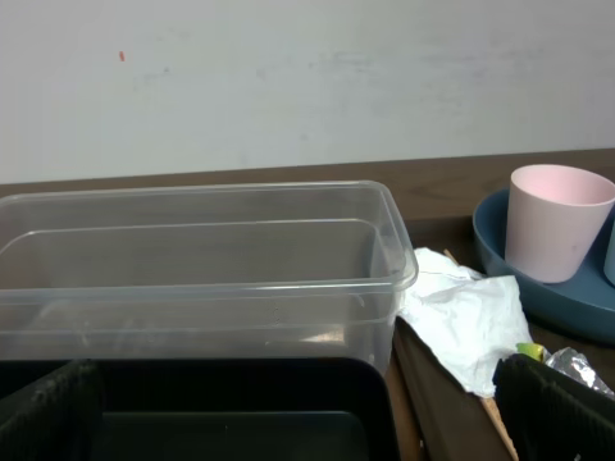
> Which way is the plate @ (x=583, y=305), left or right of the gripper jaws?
Horizontally, the plate @ (x=583, y=305) is offset from the gripper to the right.
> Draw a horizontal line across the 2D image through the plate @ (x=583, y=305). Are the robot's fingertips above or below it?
The robot's fingertips appear below the plate @ (x=583, y=305) in the 2D image.
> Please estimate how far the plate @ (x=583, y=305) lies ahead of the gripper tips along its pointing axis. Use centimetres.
Depth-wise, along the approach, the plate @ (x=583, y=305) lies in front of the fingers by 15.8 cm.
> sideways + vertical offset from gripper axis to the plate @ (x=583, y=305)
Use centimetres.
In gripper coordinates, pointing the fingers straight at the plate @ (x=583, y=305) calls for a shift of 19.2 cm right and 9.5 cm down.
